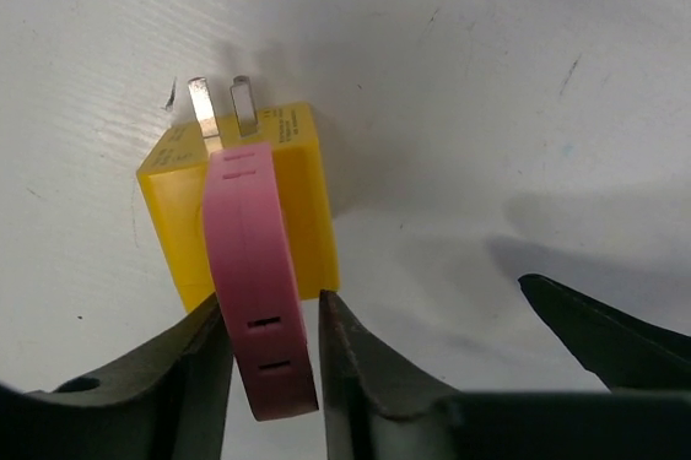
<question>If you want to line up with the metal prong @ (198, 87), is it a left or a right move?</question>
<answer>left</answer>
<question>The metal prong @ (198, 87) is how far from the camera, in millimeters?</question>
<answer>180 mm</answer>
